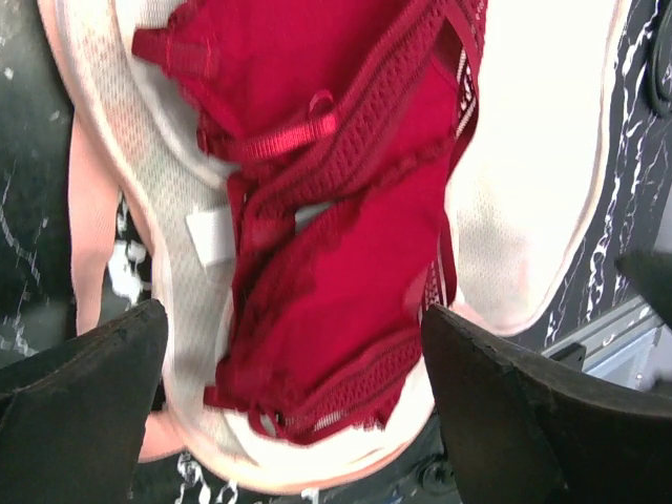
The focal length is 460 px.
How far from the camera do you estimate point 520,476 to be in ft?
0.278

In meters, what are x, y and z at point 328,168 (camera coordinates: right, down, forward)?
(-0.003, -0.031, 0.170)

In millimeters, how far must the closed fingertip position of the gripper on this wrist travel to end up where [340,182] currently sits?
56

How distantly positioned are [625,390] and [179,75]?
126 millimetres

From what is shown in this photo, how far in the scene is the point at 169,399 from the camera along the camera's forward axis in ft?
0.614

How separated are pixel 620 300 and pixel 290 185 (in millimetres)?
469

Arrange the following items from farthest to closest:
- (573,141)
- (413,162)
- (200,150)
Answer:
1. (573,141)
2. (413,162)
3. (200,150)

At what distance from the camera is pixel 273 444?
22.1 cm

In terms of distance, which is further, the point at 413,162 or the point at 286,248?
the point at 413,162

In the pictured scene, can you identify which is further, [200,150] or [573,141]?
[573,141]

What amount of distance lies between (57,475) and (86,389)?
0.055 feet

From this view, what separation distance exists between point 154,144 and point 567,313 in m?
0.409

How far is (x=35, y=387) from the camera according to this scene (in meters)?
0.073

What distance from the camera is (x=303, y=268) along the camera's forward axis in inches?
6.92

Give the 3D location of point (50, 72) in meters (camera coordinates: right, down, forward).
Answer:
(-0.097, -0.061, 0.147)

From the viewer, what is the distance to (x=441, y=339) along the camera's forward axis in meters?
0.130

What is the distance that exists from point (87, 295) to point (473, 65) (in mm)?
188

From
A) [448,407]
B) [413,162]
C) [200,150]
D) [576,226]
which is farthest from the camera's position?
[576,226]

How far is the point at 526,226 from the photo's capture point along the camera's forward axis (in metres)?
0.345

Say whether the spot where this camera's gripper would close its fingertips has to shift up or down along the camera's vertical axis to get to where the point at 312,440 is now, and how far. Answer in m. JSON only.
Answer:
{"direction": "down", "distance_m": 0.072}

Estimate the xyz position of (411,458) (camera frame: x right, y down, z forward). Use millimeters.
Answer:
(59, 164, 363)

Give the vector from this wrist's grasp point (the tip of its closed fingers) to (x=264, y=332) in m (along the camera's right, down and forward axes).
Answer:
(-0.011, 0.009, 0.009)

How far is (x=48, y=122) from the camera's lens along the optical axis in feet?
0.494

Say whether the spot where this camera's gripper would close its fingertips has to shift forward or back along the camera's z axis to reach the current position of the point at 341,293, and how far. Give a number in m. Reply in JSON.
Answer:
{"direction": "forward", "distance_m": 0.059}

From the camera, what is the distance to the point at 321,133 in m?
0.155

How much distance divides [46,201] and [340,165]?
109 millimetres

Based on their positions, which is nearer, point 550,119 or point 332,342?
point 332,342
